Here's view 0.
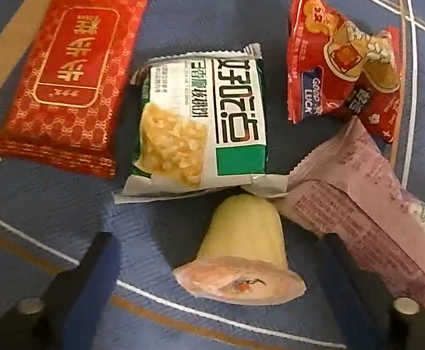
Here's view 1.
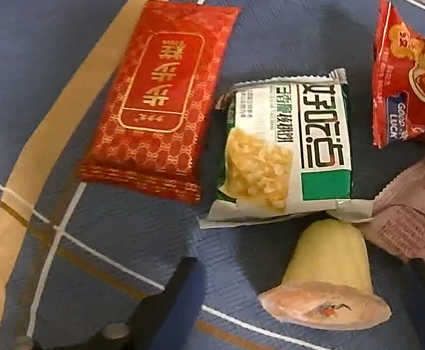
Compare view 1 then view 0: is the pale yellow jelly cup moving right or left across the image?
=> left
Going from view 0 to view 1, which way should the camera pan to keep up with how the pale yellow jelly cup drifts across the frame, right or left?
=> right
